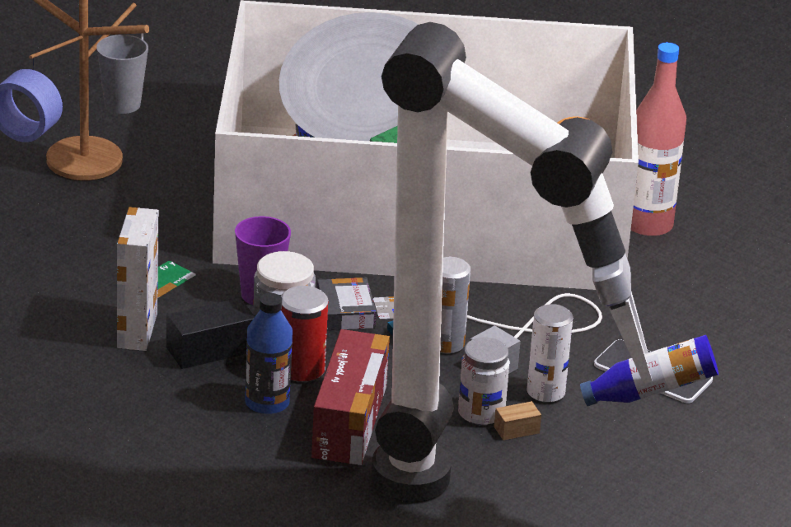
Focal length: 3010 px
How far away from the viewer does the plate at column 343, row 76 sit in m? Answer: 4.50 metres
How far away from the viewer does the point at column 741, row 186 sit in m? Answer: 4.65 metres
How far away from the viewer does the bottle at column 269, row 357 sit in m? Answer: 4.03 metres
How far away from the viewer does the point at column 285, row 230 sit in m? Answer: 4.29 metres
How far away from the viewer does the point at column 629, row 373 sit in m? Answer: 3.74 metres
